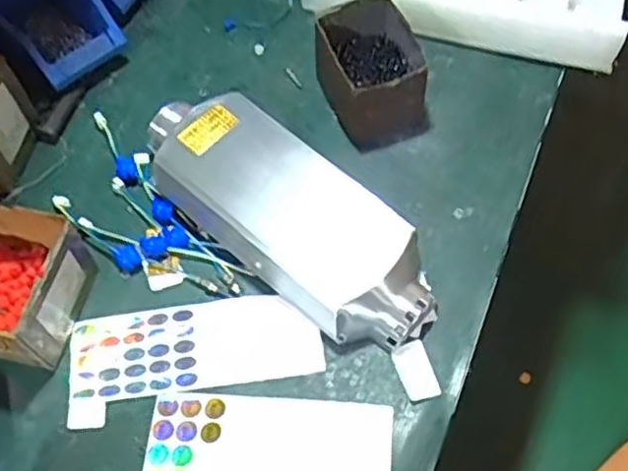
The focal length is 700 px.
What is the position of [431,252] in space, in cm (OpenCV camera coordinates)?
(13.7, 1.9, 80.8)

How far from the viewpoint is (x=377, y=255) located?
754 mm

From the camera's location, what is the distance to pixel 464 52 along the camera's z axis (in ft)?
3.088

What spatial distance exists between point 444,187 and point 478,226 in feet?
0.208

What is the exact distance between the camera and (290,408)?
724 mm

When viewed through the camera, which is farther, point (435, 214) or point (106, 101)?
point (106, 101)

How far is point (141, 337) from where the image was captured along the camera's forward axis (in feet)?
2.507

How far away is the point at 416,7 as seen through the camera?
923 millimetres

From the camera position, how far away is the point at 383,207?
76.6 centimetres

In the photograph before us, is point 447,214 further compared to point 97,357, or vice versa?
point 447,214

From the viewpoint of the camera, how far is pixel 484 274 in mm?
809

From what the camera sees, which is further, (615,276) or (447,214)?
(615,276)

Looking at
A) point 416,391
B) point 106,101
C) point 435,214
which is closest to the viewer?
point 416,391

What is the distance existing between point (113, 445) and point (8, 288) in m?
0.211

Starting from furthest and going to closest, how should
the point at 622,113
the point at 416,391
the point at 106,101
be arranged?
1. the point at 622,113
2. the point at 106,101
3. the point at 416,391

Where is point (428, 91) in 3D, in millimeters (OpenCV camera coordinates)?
(145, -181, 886)

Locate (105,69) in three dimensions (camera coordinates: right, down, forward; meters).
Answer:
(-0.269, -0.215, 0.943)

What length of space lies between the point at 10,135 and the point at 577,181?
49.82 inches

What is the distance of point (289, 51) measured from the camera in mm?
951

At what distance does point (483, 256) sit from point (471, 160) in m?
0.125

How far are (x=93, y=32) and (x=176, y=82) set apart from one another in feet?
0.441

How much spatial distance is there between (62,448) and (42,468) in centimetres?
2.5

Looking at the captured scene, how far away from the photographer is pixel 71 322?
0.774 m
